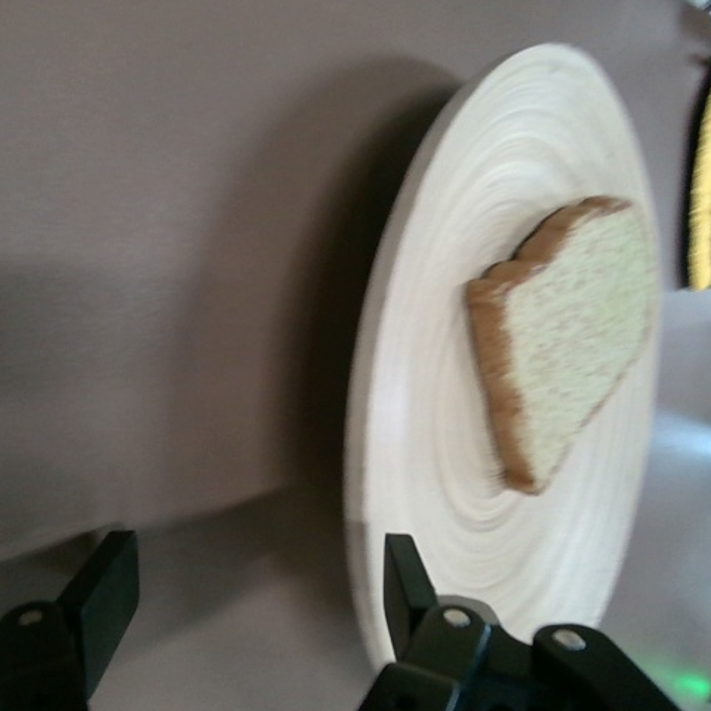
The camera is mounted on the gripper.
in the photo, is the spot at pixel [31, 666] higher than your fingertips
No.
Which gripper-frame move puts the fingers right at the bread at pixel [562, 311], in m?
The move is 0.138 m right, 0.076 m up and 0.117 m forward.
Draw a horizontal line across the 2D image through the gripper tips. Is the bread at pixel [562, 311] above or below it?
In the 2D image, the bread at pixel [562, 311] is above the gripper tips.
